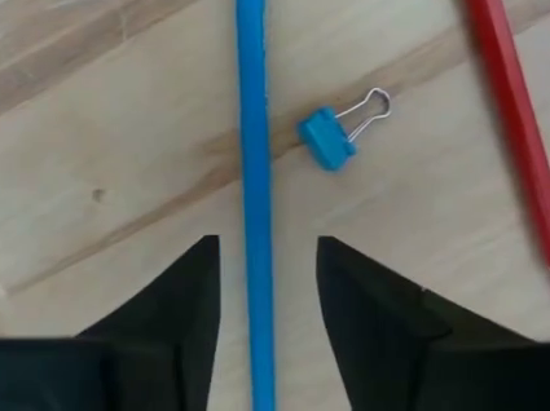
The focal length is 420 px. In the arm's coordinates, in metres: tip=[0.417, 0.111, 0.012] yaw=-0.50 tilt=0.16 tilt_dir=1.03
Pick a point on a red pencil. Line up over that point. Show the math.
Red pencil: at (509, 115)
Where the gripper would land: (263, 239)
Gap right in the picture ≈ 0.065 m
Gap up in the picture ≈ 0.035 m
Picture right, in the arm's axes = (cos(yaw), sin(yaw)) = (cos(-0.50), sin(-0.50)) = (0.878, -0.479)
Picture up, in the arm's axes = (-sin(yaw), cos(yaw)) = (0.479, 0.878)
Move = gap right × picture right + gap up × picture up = 0.065 × (0.878, -0.479) + 0.035 × (0.479, 0.878) = (0.074, 0.000) m
Target = tip + move = (0.417, 0.111) + (0.074, 0.000) = (0.491, 0.111) m
Length of the move = √(0.074² + 0.000²) = 0.074 m
Already lined up (within 0.02 m)? 0.074 ≥ 0.02, so no
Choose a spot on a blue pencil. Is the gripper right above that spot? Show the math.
Blue pencil: at (253, 140)
Where the gripper would land: (263, 239)
Gap right in the picture ≈ -0.004 m
Gap up in the picture ≈ 0.028 m
Picture right, in the arm's axes = (cos(yaw), sin(yaw)) = (cos(-0.50), sin(-0.50)) = (0.878, -0.479)
Picture up, in the arm's axes = (-sin(yaw), cos(yaw)) = (0.479, 0.878)
Move = gap right × picture right + gap up × picture up = -0.004 × (0.878, -0.479) + 0.028 × (0.479, 0.878) = (0.010, 0.027) m
Target = tip + move = (0.417, 0.111) + (0.010, 0.027) = (0.427, 0.138) m
Length of the move = √(0.010² + 0.027²) = 0.029 m
Lined up (within 0.02 m)? 0.029 ≥ 0.02, so no
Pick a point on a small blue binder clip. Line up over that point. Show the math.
Small blue binder clip: at (334, 135)
Where the gripper would land: (263, 239)
Gap right in the picture ≈ 0.018 m
Gap up in the picture ≈ 0.029 m
Picture right, in the arm's axes = (cos(yaw), sin(yaw)) = (cos(-0.50), sin(-0.50)) = (0.878, -0.479)
Picture up, in the arm's axes = (-sin(yaw), cos(yaw)) = (0.479, 0.878)
Move = gap right × picture right + gap up × picture up = 0.018 × (0.878, -0.479) + 0.029 × (0.479, 0.878) = (0.030, 0.017) m
Target = tip + move = (0.417, 0.111) + (0.030, 0.017) = (0.447, 0.128) m
Length of the move = √(0.030² + 0.017²) = 0.034 m
Already lined up (within 0.02 m)? 0.034 ≥ 0.02, so no
